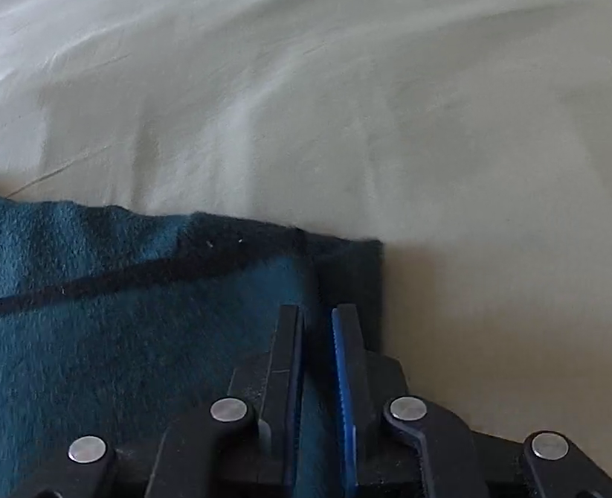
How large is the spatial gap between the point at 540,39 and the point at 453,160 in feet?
0.343

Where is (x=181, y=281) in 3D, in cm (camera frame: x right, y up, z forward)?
(-4.5, -1.2, 16.2)

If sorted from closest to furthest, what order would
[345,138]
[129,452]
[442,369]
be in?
[129,452] → [442,369] → [345,138]

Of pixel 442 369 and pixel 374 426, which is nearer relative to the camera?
pixel 374 426

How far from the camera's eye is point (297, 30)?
0.232 m

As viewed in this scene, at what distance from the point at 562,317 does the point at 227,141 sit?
15.5 cm

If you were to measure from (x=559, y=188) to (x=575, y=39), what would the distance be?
110 mm

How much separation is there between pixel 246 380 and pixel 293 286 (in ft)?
0.219

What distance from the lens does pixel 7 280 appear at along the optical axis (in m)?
0.175

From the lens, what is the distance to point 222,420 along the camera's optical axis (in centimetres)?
7.7

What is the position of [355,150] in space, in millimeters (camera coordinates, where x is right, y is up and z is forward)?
(20, 41, 185)

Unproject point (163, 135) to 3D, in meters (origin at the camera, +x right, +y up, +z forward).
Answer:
(-0.069, 0.053, 0.207)

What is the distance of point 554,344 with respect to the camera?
0.443 ft

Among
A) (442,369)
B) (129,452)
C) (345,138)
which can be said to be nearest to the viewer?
(129,452)

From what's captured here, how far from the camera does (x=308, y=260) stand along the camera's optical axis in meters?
0.160

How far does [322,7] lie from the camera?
0.240 metres

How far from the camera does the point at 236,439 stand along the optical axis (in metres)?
0.076

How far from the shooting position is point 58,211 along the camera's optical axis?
18.7 cm

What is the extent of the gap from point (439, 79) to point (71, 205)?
182mm

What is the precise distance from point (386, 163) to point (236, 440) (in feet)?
0.434

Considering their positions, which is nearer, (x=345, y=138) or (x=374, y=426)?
(x=374, y=426)

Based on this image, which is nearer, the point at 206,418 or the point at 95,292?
the point at 206,418

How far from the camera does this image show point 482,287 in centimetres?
14.9
